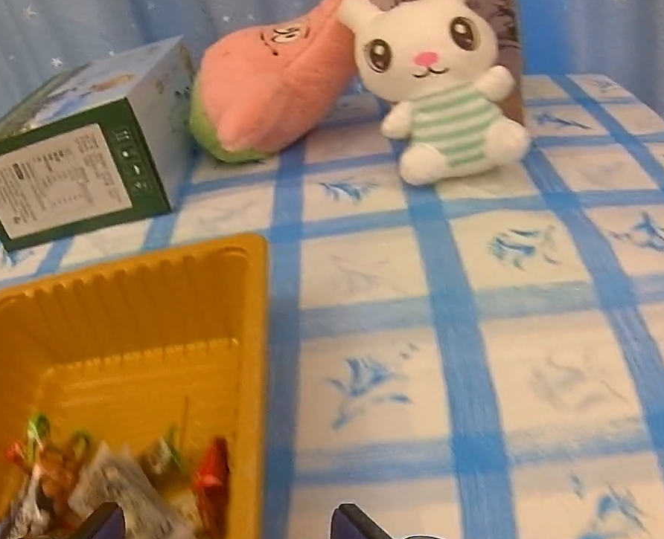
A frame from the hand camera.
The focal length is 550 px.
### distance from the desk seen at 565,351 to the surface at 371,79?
27.8 centimeters

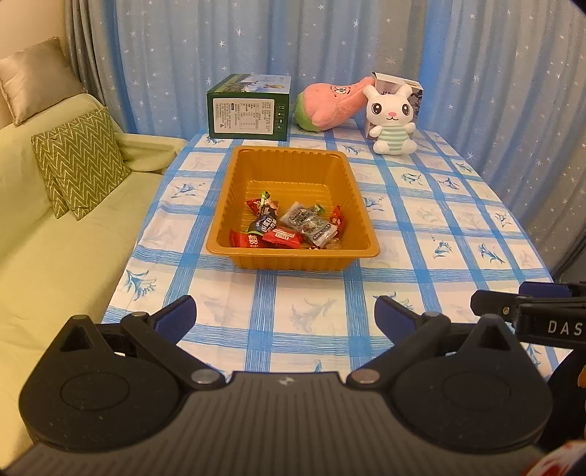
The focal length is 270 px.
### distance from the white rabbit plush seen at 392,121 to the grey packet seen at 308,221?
39.1 centimeters

